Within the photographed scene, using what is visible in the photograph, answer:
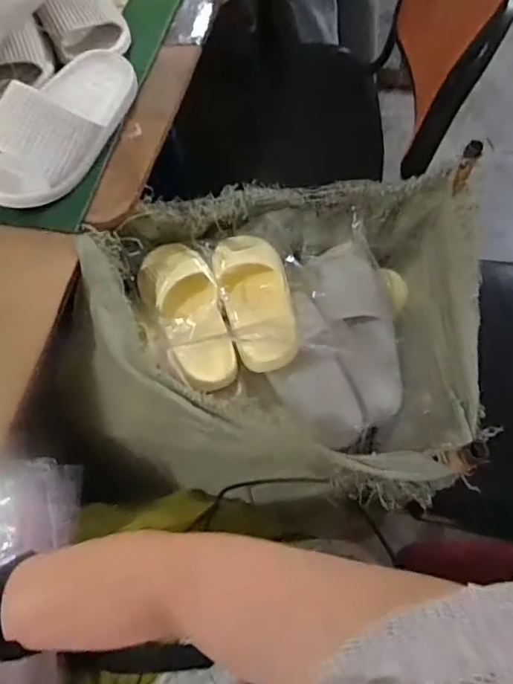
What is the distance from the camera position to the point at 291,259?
777mm

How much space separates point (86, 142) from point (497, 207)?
60.43 inches

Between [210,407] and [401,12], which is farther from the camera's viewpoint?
[401,12]

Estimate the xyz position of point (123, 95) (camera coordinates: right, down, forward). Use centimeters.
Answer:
(-18.5, -34.4, 72.5)

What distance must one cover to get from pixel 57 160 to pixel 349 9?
1.054m

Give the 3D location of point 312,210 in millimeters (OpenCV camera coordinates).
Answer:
(97, -229, 900)

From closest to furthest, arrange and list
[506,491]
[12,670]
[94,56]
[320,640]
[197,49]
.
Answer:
1. [320,640]
2. [12,670]
3. [94,56]
4. [197,49]
5. [506,491]

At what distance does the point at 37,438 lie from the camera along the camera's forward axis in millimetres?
568

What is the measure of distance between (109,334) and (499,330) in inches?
28.58

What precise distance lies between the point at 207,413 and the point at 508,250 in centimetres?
150.5

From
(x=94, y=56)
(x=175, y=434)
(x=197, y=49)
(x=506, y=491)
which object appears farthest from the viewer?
(x=506, y=491)

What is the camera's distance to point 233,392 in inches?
28.81

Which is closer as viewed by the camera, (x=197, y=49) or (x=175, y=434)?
(x=175, y=434)

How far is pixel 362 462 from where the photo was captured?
556 mm

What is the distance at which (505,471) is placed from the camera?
0.987 meters

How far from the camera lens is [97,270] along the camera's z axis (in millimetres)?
649

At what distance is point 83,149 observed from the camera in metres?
0.660

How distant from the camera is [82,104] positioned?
0.691 metres

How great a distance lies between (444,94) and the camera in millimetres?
744

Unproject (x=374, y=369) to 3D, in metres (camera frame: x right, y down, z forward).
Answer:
(0.179, 0.042, 0.788)

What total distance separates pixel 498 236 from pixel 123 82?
4.740ft

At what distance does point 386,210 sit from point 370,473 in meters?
0.454
